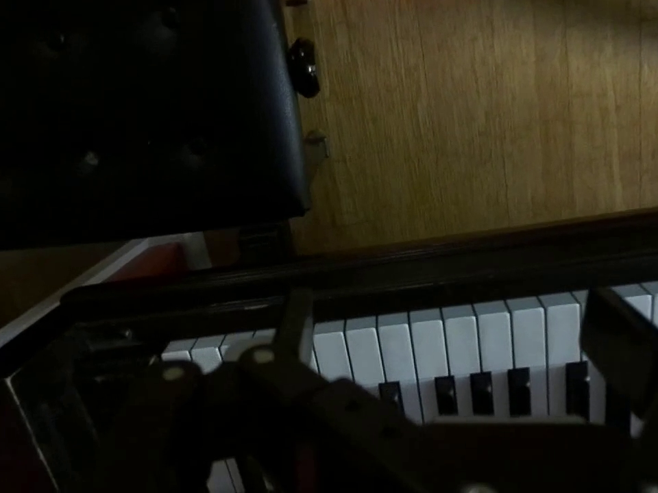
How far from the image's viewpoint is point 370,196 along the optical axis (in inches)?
42.87

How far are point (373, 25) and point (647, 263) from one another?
788 millimetres

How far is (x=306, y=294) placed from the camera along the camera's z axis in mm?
147

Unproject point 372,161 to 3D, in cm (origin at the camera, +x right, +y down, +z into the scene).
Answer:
(9.3, -18.1, 106.3)

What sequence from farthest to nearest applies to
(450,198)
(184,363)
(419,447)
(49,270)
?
1. (49,270)
2. (450,198)
3. (184,363)
4. (419,447)

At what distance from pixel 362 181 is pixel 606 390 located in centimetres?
77.4

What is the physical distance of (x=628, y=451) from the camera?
7.7 cm

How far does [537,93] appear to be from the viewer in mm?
986

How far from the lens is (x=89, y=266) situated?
1175mm

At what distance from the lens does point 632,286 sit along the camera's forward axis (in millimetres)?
343

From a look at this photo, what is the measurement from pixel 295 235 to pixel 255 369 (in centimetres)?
102.6

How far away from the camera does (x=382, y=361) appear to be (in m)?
0.37

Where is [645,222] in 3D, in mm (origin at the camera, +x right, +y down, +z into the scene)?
(242, -18, 376)

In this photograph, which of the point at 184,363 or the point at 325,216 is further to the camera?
the point at 325,216

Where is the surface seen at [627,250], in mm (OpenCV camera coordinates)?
(212, 3, 349)

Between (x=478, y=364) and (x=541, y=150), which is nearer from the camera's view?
(x=478, y=364)

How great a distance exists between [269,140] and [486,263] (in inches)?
12.79

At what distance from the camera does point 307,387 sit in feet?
0.32

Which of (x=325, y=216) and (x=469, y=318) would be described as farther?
(x=325, y=216)

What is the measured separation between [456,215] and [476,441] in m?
1.03

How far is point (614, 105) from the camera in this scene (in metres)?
0.98

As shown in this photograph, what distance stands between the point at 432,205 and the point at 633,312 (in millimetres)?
965

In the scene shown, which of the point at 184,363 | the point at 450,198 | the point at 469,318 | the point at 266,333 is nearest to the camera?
the point at 184,363
